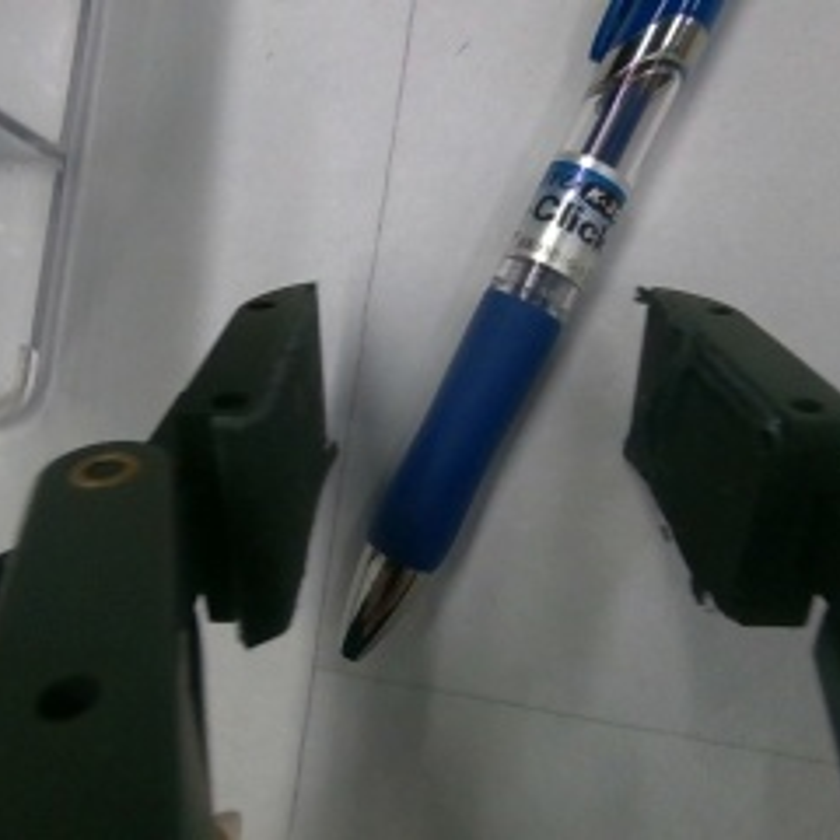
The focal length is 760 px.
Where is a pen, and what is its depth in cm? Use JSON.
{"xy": [649, 43], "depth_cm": 10.2}
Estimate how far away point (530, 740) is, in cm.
10.9
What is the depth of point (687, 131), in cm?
10.9
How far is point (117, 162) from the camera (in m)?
0.12
